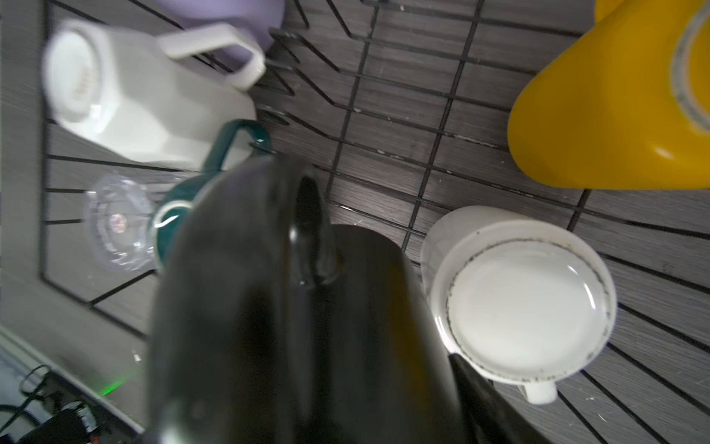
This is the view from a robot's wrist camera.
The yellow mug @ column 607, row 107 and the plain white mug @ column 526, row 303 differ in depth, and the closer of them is the yellow mug.
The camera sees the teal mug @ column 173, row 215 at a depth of 125 millimeters.
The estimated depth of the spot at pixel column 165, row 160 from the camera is 166 millimeters.
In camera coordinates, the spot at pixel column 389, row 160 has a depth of 220 millimeters.
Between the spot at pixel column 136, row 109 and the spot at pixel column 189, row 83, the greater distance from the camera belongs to the spot at pixel column 189, row 83.
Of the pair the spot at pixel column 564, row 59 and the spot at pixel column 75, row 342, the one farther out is the spot at pixel column 75, row 342.
